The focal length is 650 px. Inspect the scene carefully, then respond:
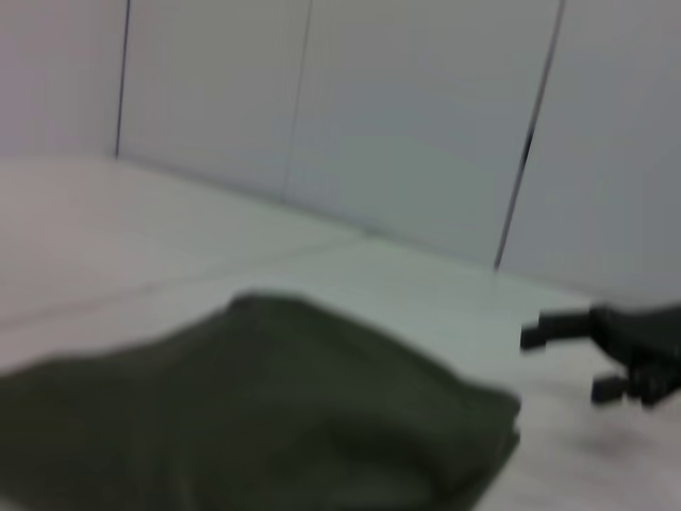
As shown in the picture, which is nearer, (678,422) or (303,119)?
(678,422)

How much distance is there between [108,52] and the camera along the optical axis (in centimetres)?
112.1

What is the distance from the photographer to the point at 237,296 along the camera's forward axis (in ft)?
1.846

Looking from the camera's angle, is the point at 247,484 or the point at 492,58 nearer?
the point at 247,484

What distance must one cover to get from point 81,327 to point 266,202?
0.524 meters

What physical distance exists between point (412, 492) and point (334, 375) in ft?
0.399

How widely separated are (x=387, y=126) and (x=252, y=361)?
55.8 centimetres

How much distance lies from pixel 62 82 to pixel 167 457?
90.9cm

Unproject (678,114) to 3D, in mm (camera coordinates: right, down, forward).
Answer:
(388, -164, 737)

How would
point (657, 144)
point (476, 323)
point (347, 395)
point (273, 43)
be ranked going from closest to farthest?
1. point (347, 395)
2. point (476, 323)
3. point (657, 144)
4. point (273, 43)

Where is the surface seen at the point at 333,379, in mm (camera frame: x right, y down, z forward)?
(0, 83, 446)

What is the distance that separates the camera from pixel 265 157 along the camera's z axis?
3.439 feet

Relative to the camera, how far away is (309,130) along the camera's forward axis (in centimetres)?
99.5

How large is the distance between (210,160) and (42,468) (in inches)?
33.39

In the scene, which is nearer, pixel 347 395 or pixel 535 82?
pixel 347 395

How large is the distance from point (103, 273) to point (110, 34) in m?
0.687

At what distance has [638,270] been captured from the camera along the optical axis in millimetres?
791

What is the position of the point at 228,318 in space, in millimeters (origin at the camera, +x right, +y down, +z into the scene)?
(-83, 47, 515)

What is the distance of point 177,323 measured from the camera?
0.499m

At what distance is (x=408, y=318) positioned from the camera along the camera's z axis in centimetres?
59.3

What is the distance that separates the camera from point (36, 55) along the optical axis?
102.1cm

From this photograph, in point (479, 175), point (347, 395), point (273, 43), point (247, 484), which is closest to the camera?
point (247, 484)

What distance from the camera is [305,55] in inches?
38.24
